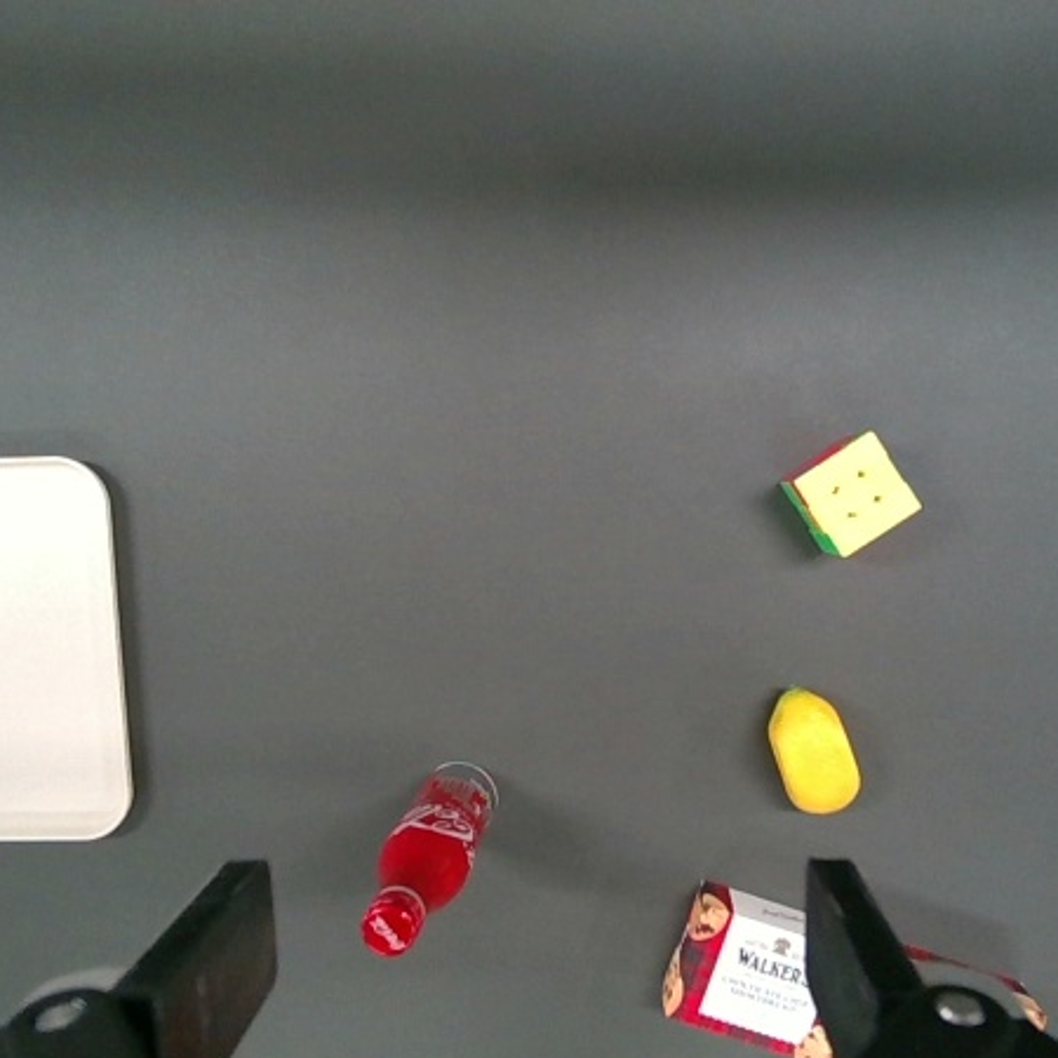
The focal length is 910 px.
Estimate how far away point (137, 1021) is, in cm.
10.7
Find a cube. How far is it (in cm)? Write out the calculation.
Pixel: (849, 494)
Endpoints: (808, 522), (895, 466)
Apparent size = sqrt((895 - 808)**2 + (522 - 466)**2) = 103 px
Real size ~ 6.3 cm
Distance = focal length * real size / apparent size = 910 * 6.3 / 103 = 55.7 cm
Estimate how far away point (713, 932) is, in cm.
59.2
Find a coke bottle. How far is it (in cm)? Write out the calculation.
Pixel: (426, 856)
Endpoints: (388, 836), (465, 882)
Apparent size = sqrt((465 - 388)**2 + (882 - 836)**2) = 90 px
Real size ~ 5.1 cm
Distance = focal length * real size / apparent size = 910 * 5.1 / 90 = 51.6 cm
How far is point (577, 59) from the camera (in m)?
0.584
